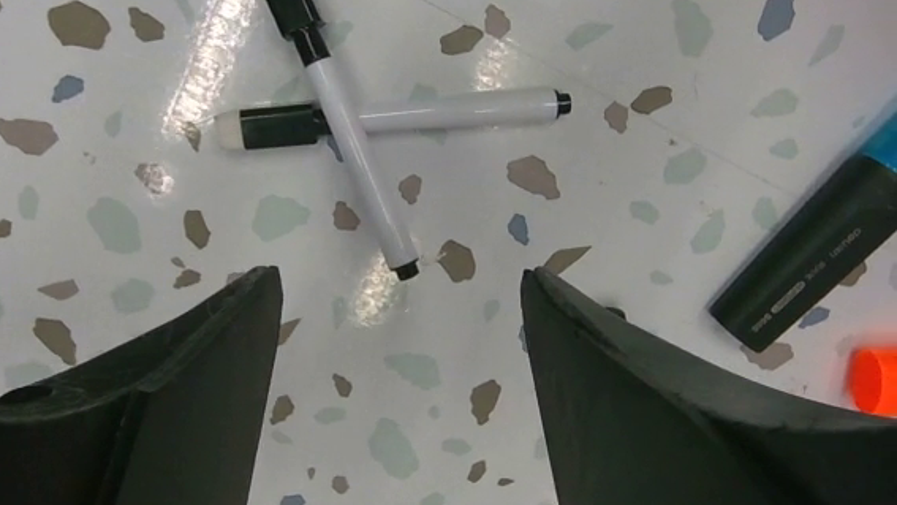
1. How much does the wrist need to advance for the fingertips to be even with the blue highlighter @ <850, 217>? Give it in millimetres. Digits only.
46
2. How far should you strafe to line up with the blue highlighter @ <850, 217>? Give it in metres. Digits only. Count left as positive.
-0.149
